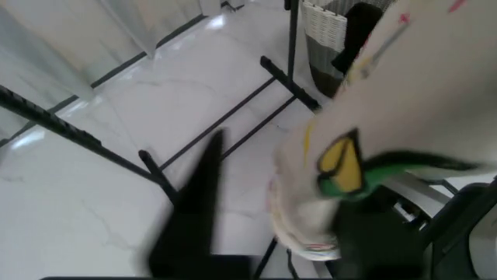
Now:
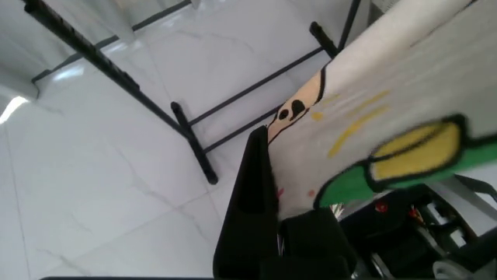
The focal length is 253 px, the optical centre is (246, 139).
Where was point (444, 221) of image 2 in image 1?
[411, 217]
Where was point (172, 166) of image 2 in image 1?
[147, 214]
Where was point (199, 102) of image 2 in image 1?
[167, 145]
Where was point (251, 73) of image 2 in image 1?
[213, 110]
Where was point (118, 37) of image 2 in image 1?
[77, 96]
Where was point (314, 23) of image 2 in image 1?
[263, 57]
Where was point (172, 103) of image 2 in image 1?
[140, 152]
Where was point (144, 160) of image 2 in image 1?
[117, 214]
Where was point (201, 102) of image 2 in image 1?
[169, 145]
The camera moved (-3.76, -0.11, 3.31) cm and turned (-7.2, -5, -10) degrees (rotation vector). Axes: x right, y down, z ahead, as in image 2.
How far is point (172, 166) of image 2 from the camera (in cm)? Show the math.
Same point in image 1: (147, 214)
Lens distortion: small
Corrected for the turn = (147, 214) rotated by (7.2, 5, 10) degrees = (166, 164)
Disparity in x = 166 - 172 = -6 px, too small to triangulate
Depth ≈ 106.1 cm
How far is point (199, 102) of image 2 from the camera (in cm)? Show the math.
Same point in image 1: (167, 145)
Lens distortion: small
Corrected for the turn = (167, 145) rotated by (7.2, 5, 10) degrees = (193, 102)
Disparity in x = 193 - 199 = -6 px, too small to triangulate
Depth ≈ 112.5 cm
